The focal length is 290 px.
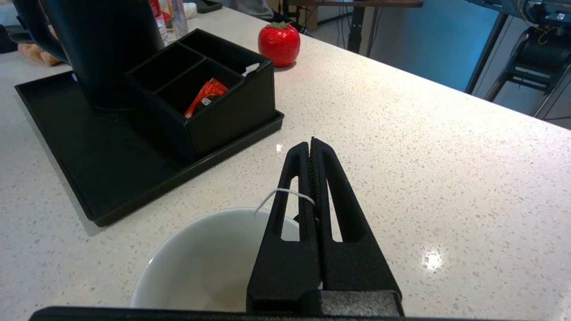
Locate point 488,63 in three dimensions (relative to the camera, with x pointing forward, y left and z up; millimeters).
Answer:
(1275, -896, 431)

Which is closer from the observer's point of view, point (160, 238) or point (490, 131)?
point (160, 238)

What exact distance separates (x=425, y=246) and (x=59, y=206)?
35.4cm

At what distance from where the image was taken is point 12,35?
1.834 feet

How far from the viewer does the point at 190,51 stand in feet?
1.210

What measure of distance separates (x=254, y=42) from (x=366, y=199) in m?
0.476

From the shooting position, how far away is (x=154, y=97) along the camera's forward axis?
321 mm

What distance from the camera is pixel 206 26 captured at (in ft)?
2.290

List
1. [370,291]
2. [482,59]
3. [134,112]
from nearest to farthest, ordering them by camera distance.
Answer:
1. [370,291]
2. [134,112]
3. [482,59]

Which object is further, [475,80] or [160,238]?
[475,80]

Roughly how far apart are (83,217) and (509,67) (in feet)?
3.871

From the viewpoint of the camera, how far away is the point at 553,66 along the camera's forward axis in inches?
33.71

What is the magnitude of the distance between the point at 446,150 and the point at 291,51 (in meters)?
0.299

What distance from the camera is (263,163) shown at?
1.078 feet

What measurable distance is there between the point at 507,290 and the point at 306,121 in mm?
273

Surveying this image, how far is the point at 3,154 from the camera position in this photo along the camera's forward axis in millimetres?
355

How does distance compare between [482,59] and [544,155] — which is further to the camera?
[482,59]

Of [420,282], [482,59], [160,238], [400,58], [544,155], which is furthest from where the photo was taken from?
[400,58]

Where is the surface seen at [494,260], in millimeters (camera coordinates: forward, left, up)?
(230, -167, -82)

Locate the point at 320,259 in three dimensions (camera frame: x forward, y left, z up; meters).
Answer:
(0.077, -0.009, -0.027)

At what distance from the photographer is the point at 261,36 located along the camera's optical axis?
0.497 meters

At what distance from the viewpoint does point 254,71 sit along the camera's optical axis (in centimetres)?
31.3

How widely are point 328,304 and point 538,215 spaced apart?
0.297 m
